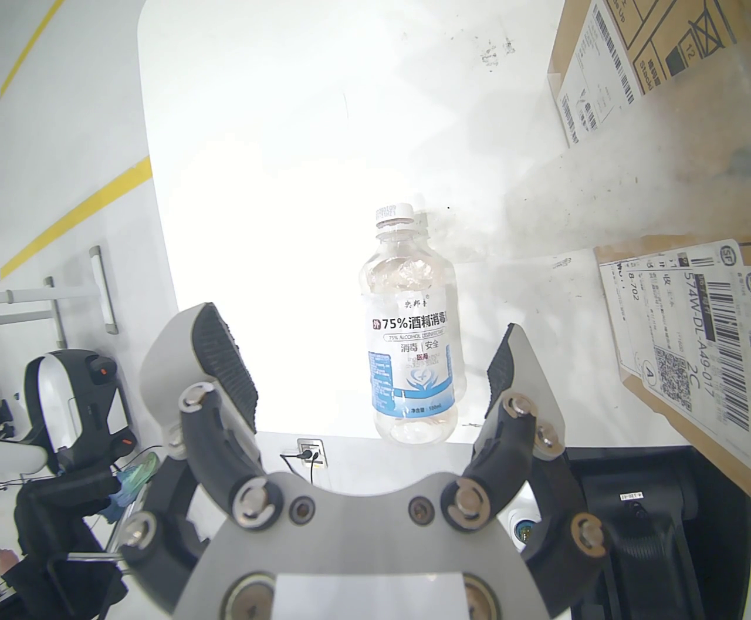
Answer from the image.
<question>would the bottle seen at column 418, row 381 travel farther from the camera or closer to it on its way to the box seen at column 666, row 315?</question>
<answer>closer</answer>
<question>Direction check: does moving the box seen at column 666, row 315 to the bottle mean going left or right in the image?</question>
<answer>left</answer>
